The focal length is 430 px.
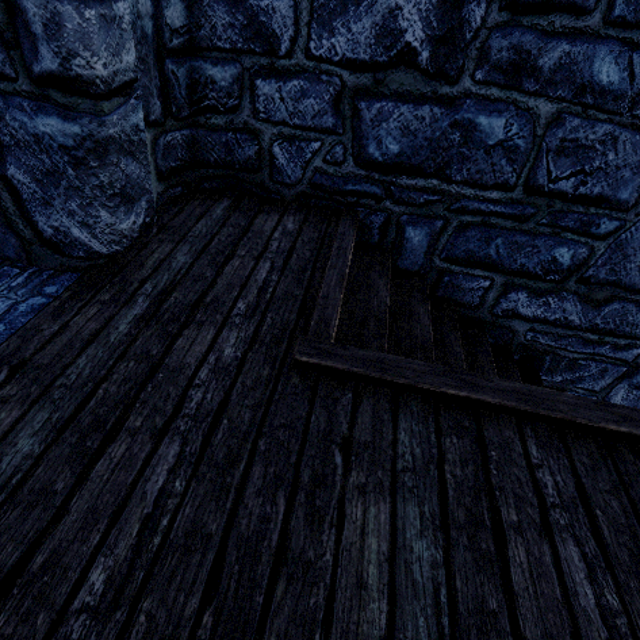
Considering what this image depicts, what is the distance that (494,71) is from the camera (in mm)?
3014

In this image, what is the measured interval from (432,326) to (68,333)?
267 centimetres

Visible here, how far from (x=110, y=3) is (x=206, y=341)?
1578mm

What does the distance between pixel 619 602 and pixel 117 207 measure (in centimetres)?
269

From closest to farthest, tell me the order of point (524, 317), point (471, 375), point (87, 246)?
point (471, 375) < point (87, 246) < point (524, 317)

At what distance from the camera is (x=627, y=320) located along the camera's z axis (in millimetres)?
3924

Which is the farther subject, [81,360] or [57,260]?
[57,260]

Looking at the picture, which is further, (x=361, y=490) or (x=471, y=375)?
(x=471, y=375)

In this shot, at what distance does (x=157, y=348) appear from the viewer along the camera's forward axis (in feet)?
6.83

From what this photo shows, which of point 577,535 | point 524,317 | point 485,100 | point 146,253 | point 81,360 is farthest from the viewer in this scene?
point 524,317

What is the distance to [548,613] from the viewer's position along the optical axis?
1.42 metres

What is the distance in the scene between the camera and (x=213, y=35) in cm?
304

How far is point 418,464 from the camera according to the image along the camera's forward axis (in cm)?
179

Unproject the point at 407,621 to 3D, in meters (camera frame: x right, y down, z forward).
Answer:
(0.26, 0.91, 1.32)

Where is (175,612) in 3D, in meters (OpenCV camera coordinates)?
(-0.43, 0.86, 1.22)

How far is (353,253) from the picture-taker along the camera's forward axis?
12.1 ft

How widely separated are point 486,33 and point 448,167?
2.76ft

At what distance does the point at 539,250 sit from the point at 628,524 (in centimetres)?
243

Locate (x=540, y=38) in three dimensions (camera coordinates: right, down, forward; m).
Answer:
(1.37, -1.76, 2.89)

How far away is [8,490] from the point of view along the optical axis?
141 cm

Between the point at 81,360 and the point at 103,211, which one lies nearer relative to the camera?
the point at 81,360

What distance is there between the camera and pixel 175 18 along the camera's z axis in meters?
2.84

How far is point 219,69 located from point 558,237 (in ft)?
9.49
